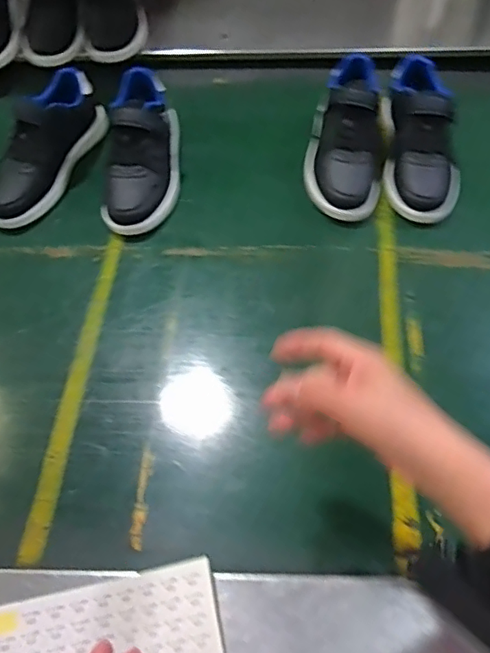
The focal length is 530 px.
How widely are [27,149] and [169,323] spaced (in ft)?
1.006

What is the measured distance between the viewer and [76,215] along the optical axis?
0.753 meters

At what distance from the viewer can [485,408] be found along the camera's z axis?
21.70 inches

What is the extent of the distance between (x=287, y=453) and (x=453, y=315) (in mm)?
263

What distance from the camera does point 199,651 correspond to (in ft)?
1.372

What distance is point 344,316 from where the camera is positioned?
0.610 m

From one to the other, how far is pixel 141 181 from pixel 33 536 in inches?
16.75

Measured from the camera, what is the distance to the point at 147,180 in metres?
0.693

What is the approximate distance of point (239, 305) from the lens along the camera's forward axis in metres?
0.621

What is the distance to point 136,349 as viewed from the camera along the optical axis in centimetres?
60.7

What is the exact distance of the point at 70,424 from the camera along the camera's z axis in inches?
22.21

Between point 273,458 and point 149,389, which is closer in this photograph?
point 273,458

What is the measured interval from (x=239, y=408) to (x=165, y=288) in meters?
0.181

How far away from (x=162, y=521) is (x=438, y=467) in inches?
11.61

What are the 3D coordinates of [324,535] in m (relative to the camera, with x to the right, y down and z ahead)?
(0.071, 0.188, 0.479)

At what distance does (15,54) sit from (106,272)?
0.450m

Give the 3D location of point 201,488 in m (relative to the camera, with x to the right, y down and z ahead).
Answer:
(-0.042, 0.157, 0.522)

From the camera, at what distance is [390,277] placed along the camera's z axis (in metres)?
0.638

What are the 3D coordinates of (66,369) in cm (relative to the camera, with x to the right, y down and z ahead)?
(-19.9, 4.8, 60.4)

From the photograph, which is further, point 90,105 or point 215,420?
point 90,105

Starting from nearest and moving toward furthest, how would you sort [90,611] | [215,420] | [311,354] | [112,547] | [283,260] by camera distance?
1. [311,354]
2. [90,611]
3. [112,547]
4. [215,420]
5. [283,260]

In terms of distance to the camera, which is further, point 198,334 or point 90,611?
point 198,334

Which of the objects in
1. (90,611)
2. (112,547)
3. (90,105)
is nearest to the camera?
(90,611)
